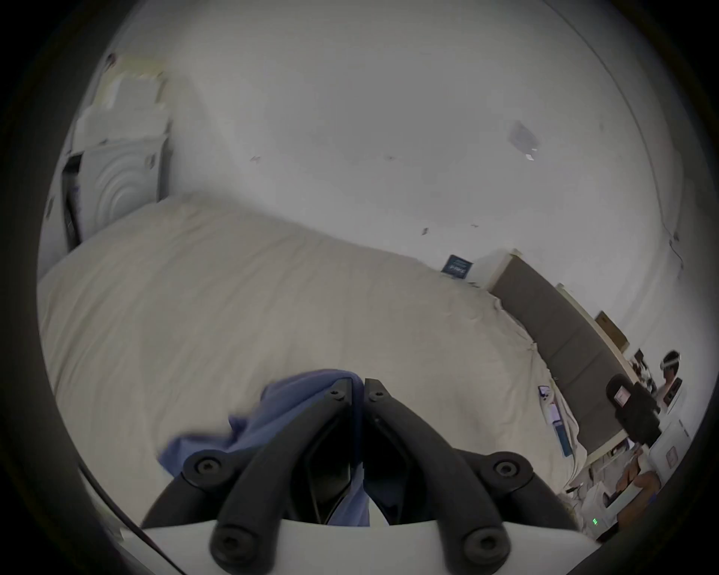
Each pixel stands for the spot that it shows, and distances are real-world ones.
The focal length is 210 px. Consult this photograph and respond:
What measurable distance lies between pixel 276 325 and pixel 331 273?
32.0 cm

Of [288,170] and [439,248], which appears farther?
[439,248]

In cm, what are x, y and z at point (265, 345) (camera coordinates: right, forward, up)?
(-19.7, 40.4, -12.0)

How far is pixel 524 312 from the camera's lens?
898mm

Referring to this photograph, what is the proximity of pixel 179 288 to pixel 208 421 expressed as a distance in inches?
13.57

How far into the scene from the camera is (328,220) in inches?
42.19

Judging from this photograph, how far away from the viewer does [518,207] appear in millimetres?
1014

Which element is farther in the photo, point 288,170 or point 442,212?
point 442,212

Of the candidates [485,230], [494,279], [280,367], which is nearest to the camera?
[280,367]

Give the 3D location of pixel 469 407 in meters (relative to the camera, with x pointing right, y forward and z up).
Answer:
(0.286, 0.450, -0.312)

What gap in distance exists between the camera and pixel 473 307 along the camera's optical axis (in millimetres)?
924

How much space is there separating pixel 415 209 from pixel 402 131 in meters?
0.413

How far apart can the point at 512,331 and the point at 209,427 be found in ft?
3.827

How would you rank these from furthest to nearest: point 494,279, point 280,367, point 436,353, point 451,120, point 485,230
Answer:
point 494,279 → point 485,230 → point 451,120 → point 436,353 → point 280,367

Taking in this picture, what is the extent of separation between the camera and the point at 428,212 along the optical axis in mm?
1058

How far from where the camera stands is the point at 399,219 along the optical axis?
3.541ft

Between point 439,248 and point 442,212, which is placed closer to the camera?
point 442,212

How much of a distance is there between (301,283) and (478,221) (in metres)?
1.046

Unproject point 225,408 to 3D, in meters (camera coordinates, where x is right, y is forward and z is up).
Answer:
(-0.225, 0.271, -0.202)

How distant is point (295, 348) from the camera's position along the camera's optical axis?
42.9 cm

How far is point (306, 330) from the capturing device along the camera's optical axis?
481 mm

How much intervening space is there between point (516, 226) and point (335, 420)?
4.900ft

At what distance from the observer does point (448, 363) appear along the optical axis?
56.0cm
